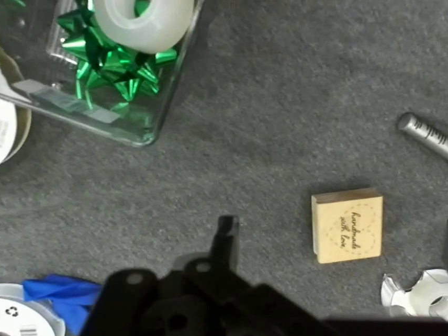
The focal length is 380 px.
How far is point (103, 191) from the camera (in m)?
0.288
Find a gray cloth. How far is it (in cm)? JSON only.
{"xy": [309, 71], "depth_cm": 27.1}
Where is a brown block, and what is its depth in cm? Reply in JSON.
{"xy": [346, 210], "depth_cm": 28.8}
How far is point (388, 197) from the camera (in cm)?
31.5
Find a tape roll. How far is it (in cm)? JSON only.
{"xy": [148, 33], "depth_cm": 20.5}
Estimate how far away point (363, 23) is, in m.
0.262
